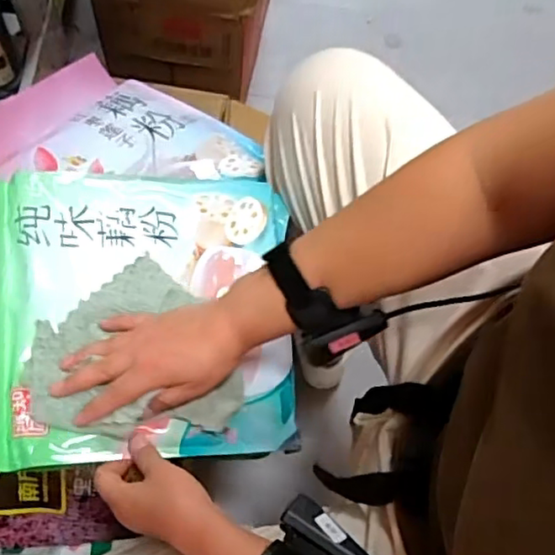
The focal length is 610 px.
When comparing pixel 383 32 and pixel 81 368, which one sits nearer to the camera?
pixel 81 368

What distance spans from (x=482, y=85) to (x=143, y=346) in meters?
0.981

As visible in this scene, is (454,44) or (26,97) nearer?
(26,97)

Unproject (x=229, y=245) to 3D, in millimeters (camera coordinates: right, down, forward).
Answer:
(-50, -29, 618)

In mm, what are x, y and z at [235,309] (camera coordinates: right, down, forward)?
(-34, 26, 483)

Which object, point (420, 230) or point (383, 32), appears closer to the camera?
point (420, 230)

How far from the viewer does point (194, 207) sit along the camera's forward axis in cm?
62.5

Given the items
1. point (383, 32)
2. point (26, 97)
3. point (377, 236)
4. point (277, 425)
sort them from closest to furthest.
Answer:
point (377, 236), point (277, 425), point (26, 97), point (383, 32)

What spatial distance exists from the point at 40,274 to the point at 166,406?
0.566ft

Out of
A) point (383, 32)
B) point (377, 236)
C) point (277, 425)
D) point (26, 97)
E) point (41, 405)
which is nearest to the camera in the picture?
point (377, 236)

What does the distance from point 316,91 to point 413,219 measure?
250 millimetres

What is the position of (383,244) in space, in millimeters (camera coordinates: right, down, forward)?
(69, -20, 435)

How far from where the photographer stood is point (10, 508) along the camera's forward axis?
686 millimetres

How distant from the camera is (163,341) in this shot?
0.501 m

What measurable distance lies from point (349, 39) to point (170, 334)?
92.7cm

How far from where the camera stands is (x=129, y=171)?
0.701 m

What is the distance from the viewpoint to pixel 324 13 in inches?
49.76

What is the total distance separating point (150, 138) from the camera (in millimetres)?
742

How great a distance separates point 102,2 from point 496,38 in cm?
73.5

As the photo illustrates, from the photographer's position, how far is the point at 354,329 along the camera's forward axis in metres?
0.498

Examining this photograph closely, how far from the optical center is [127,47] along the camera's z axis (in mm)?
946

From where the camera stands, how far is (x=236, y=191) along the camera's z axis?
2.128 ft

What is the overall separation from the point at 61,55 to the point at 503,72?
0.792m
